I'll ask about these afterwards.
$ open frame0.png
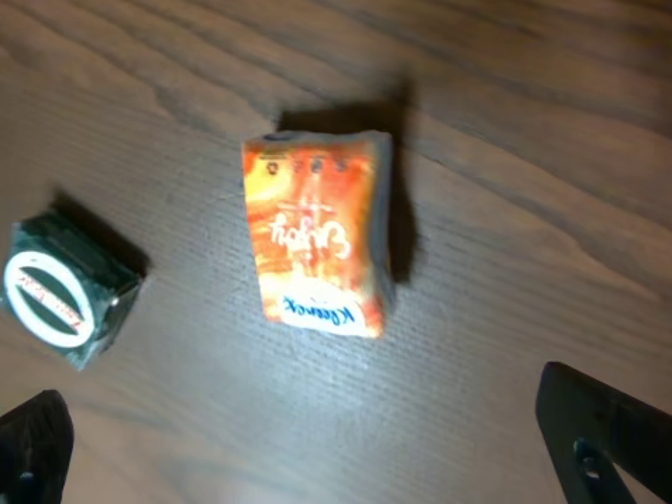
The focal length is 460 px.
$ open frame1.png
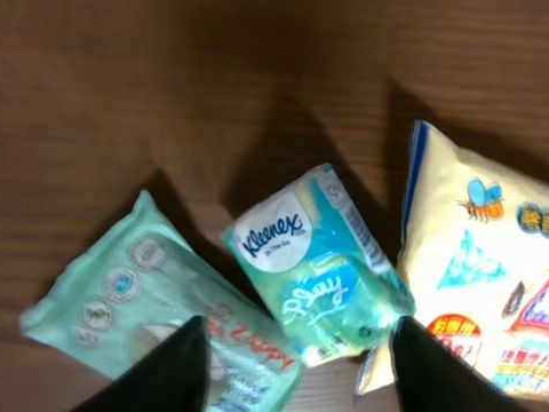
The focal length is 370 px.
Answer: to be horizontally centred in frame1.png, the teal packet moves right.
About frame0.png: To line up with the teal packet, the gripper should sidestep left.
